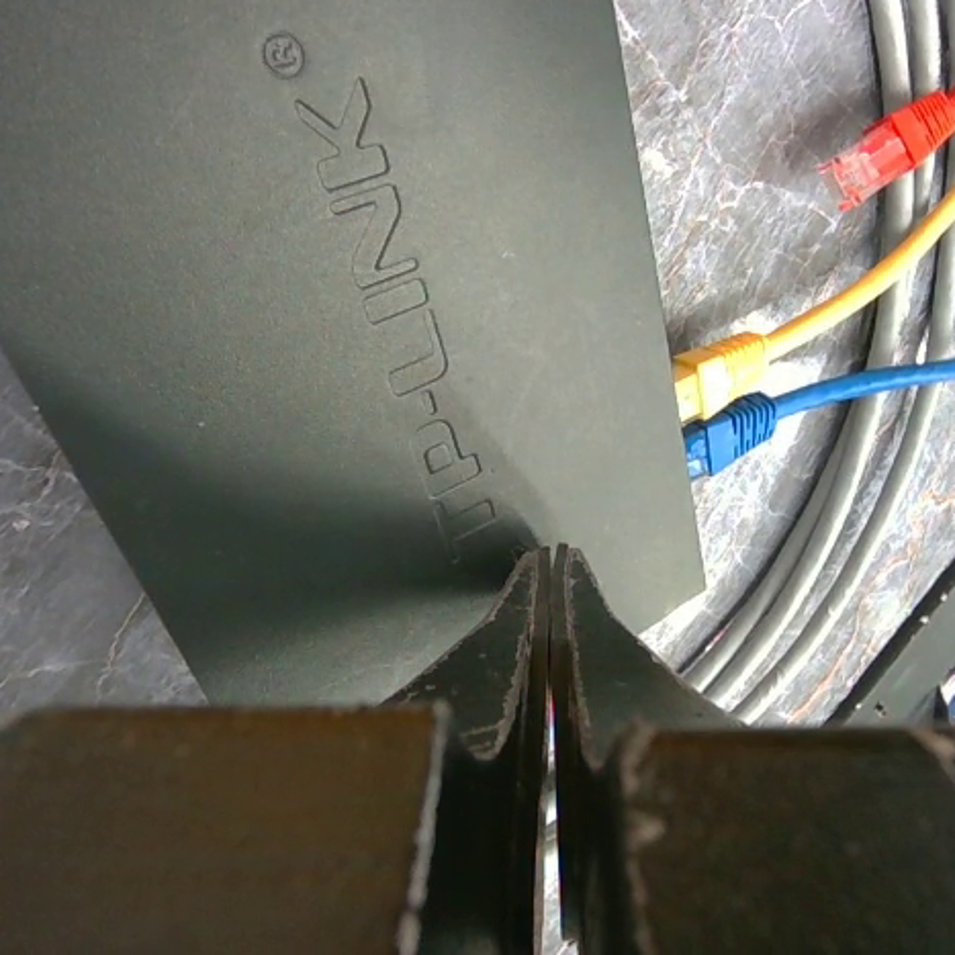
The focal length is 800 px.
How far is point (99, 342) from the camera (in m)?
0.103
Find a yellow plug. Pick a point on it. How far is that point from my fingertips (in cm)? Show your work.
Where the fingertips would meet: at (550, 567), depth ≈ 14.9 cm
Yellow plug: at (718, 373), depth ≈ 17.6 cm
Ahead = object depth − fingertip depth = 17.6 − 14.9 = 2.7 cm
Right of the fingertips ≈ 3.7 cm
Down from the fingertips ≈ -3.9 cm
Total distance = √(ahead² + right² + down²) = √(2.7² + 3.7² + (-3.9)²) = 6.0 cm
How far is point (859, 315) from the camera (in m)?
0.223
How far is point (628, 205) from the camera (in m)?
0.139
